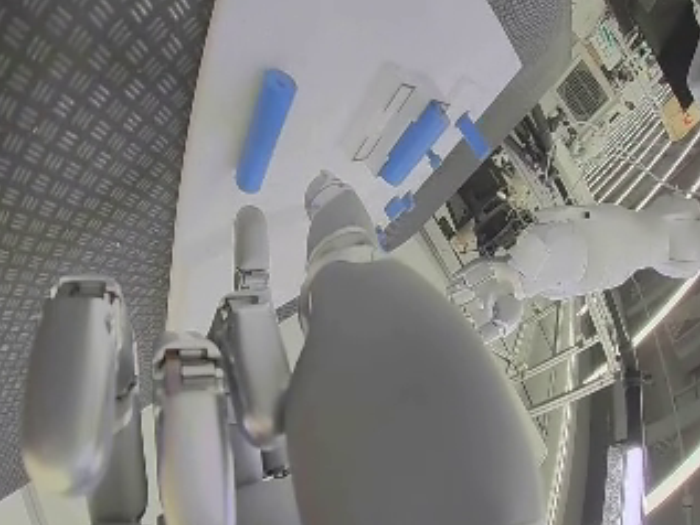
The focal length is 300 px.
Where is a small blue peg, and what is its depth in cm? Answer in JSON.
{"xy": [266, 126], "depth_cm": 11.4}
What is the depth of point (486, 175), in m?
1.58
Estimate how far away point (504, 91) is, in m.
0.31
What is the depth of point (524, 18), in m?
0.18
